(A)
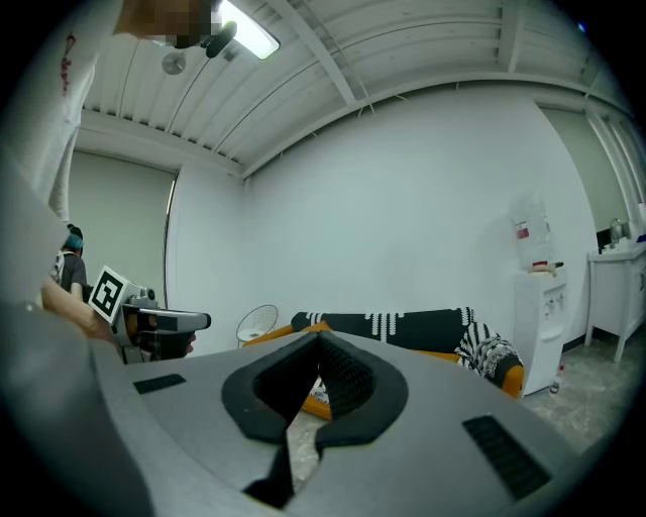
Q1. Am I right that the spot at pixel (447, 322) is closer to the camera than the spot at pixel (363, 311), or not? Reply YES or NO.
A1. YES

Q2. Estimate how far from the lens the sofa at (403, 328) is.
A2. 3.3 ft

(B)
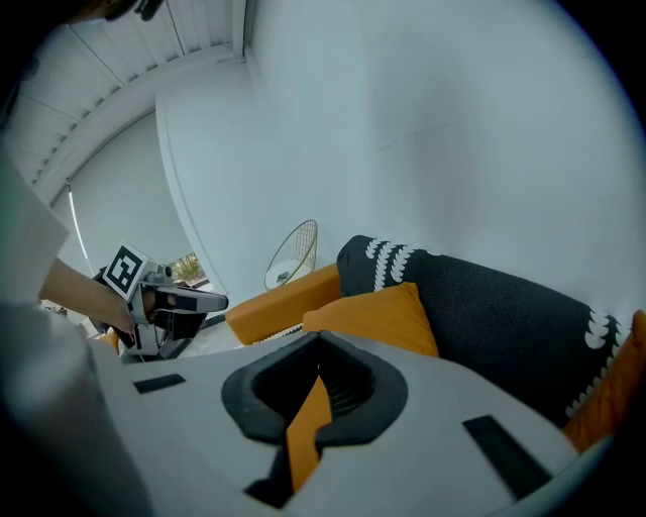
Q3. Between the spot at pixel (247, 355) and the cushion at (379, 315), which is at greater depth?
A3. the cushion at (379, 315)

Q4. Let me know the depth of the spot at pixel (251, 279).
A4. 4.7 ft

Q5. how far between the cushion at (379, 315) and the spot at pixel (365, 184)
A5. 1.4 ft

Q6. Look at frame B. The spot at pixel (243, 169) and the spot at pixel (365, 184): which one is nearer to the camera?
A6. the spot at pixel (365, 184)

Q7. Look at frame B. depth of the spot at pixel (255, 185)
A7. 4.0 ft

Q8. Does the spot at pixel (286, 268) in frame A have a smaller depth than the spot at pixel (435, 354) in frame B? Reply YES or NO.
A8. NO

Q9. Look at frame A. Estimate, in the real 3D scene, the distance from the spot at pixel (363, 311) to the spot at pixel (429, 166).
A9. 4.5 ft

